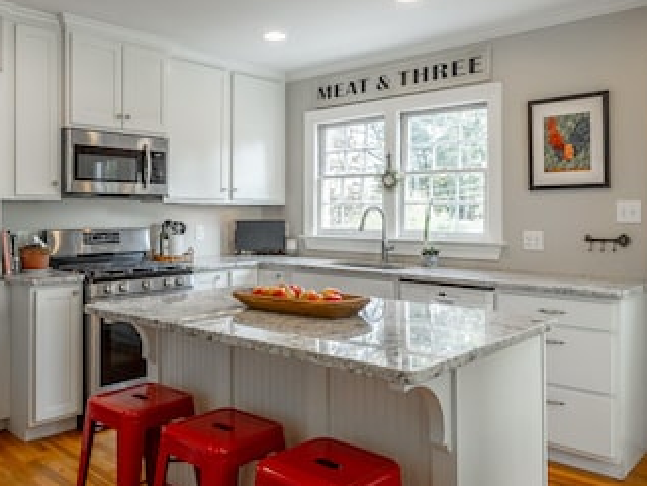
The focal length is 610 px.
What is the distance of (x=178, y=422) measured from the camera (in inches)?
76.6

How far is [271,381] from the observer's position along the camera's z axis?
209 cm

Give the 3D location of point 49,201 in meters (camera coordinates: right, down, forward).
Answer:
(-1.79, -0.27, 3.84)

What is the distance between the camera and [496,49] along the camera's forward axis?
13.0 feet

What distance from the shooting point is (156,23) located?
377cm

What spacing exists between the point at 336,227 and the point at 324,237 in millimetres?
138

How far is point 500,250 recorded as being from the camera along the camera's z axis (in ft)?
13.1

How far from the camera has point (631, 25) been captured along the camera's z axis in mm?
3447

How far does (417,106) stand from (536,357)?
2669mm

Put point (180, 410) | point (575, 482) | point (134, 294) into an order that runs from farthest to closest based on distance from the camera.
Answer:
1. point (134, 294)
2. point (575, 482)
3. point (180, 410)

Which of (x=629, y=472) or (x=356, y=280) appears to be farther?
(x=356, y=280)

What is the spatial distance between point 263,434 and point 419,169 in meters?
2.97

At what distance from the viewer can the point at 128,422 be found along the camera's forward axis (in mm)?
2032

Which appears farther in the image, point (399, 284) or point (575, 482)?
point (399, 284)

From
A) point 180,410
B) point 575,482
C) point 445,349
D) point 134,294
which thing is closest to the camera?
point 445,349

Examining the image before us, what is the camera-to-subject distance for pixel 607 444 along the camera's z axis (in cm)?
310

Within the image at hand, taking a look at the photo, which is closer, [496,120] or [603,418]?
[603,418]

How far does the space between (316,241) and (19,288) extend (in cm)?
235

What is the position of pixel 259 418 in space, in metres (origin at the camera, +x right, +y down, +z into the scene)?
(-0.22, 0.57, 2.03)

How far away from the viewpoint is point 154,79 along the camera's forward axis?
13.5 ft

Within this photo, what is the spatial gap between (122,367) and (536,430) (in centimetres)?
251

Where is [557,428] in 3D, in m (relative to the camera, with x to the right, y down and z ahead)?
(1.20, 0.95, 3.28)

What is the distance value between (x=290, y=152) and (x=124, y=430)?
138 inches
